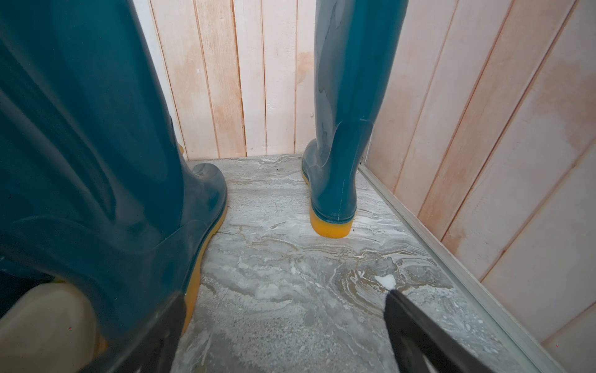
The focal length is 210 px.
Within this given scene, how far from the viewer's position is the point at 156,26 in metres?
0.378

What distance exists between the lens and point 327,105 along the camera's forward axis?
211 millimetres

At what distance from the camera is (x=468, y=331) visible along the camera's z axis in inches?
7.46

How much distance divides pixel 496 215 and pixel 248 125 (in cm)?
43.5

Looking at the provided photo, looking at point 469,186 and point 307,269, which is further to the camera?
point 469,186

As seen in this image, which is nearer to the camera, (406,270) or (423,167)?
(406,270)

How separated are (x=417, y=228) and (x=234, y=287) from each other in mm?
282

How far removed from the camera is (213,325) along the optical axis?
0.196 metres

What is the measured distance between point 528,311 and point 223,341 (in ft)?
1.069

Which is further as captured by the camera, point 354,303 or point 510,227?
point 510,227

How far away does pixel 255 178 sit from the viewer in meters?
0.402

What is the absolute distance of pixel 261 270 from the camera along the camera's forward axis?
0.241 m

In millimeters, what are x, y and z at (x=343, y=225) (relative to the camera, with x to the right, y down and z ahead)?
(72, 49, 264)

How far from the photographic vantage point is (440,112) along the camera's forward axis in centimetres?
32.5

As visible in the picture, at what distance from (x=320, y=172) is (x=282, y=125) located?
9.97 inches

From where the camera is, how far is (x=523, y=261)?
0.233 metres

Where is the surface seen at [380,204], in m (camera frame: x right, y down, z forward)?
(0.153, 0.031, 0.338)
